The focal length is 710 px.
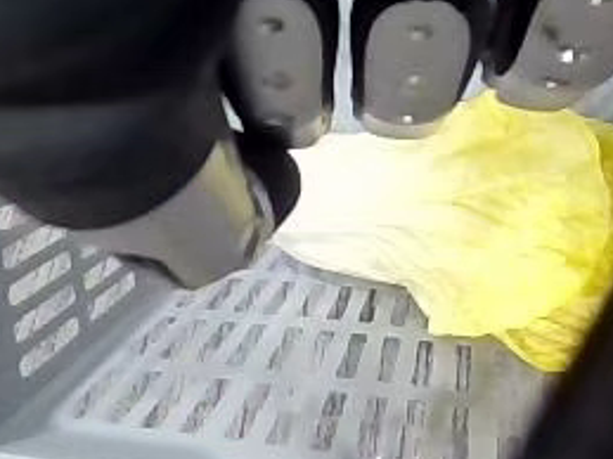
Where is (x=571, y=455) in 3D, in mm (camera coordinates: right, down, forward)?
(21, 18, 59)

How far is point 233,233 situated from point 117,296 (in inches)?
8.02

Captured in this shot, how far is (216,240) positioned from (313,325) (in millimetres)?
206

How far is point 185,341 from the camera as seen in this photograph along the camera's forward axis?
12.24 inches

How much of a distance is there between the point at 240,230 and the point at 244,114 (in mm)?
18

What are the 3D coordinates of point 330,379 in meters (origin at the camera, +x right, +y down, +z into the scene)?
(0.010, 0.063, 0.309)

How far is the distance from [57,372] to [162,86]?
23.1 centimetres

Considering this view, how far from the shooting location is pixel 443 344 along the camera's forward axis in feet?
1.030

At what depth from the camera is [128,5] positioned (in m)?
0.059

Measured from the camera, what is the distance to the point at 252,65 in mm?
94

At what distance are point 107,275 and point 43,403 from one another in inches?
2.06

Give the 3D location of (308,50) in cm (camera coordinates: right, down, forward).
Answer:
(0.0, -2.3, 9.1)

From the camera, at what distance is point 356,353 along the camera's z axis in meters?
0.307

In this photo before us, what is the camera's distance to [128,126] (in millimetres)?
69

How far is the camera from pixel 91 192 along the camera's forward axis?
0.251ft

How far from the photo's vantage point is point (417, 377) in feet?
0.995

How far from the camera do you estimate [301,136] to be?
0.364ft
